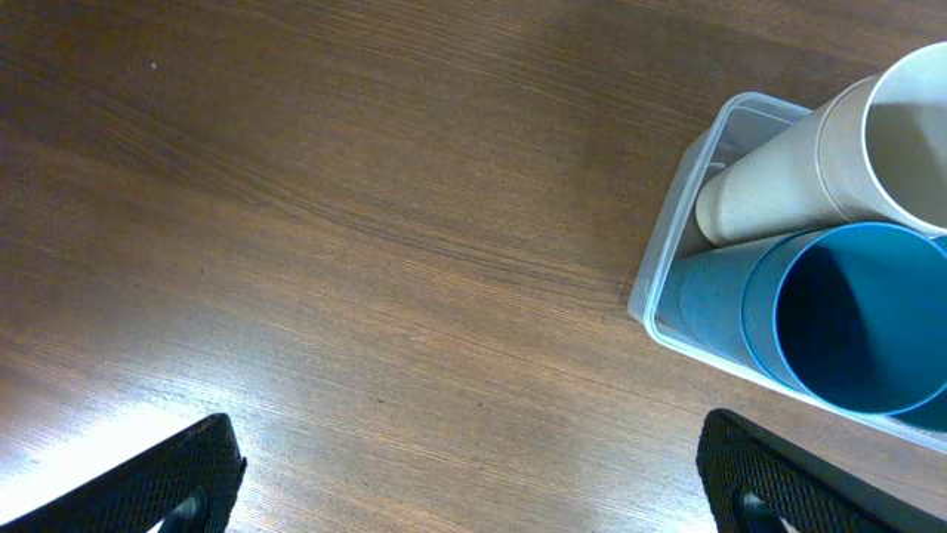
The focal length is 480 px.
Tell me the horizontal and vertical moves to align the end effector with the container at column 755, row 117.
a. left: 19.5 centimetres, up: 2.0 centimetres
b. right: 19.5 centimetres, up: 2.0 centimetres

b

Tell me if the blue cup at column 814, row 304 is further right than the fingers.
a. Yes
b. No

a

Would moving the gripper 10 centimetres in its pointing direction leave it still before the container?
a. Yes
b. No

a

How far to go forward till I'm level with the blue cup at column 814, row 304?
a. 34.8 centimetres
b. 11.7 centimetres
c. 59.9 centimetres
d. 20.2 centimetres

d

